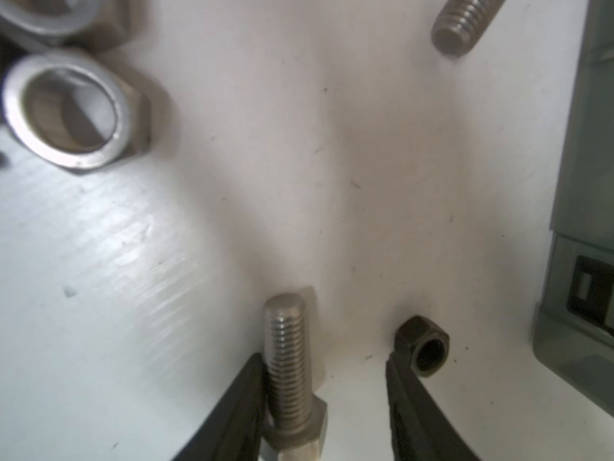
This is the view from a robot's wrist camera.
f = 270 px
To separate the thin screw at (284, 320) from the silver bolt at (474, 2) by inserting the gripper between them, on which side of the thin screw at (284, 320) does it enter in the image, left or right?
right
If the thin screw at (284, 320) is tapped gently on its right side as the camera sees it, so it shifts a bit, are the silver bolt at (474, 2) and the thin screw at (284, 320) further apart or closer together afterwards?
further apart
